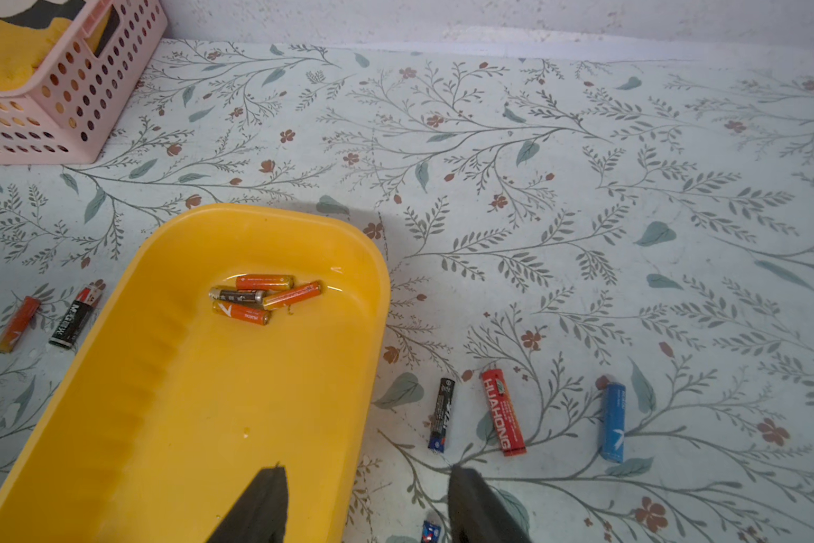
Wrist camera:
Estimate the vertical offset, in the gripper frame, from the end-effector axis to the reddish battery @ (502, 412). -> down by 7.1cm
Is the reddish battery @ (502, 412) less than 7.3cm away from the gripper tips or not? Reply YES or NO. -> NO
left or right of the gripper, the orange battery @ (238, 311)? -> left
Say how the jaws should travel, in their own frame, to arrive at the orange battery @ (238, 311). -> left by 9.7cm, then down by 4.4cm, then forward by 16.5cm
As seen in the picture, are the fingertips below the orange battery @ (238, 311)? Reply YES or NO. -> YES
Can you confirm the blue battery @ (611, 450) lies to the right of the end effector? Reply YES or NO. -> YES
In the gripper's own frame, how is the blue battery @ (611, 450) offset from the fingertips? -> right by 14.1cm, then down by 8.1cm, then forward by 8.3cm
